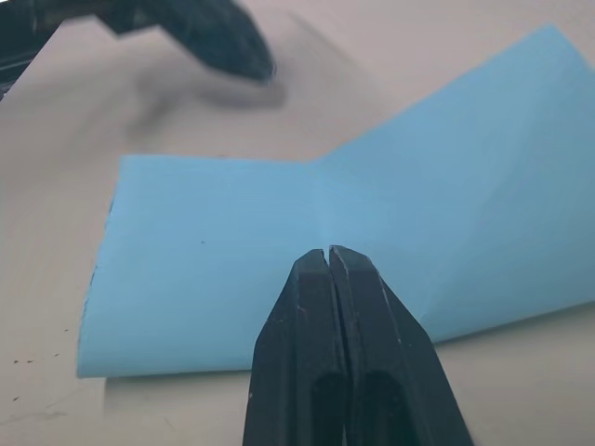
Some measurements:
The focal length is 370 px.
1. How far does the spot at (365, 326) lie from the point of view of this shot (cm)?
around 6.4cm
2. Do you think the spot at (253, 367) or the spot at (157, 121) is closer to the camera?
the spot at (253, 367)
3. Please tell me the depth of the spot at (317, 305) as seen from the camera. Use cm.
around 6.8cm
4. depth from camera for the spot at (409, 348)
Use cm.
around 6.2cm
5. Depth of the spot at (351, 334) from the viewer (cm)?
around 6.3cm
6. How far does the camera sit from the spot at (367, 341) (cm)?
around 6.1cm
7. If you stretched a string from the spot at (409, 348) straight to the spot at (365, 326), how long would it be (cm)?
around 0.8cm
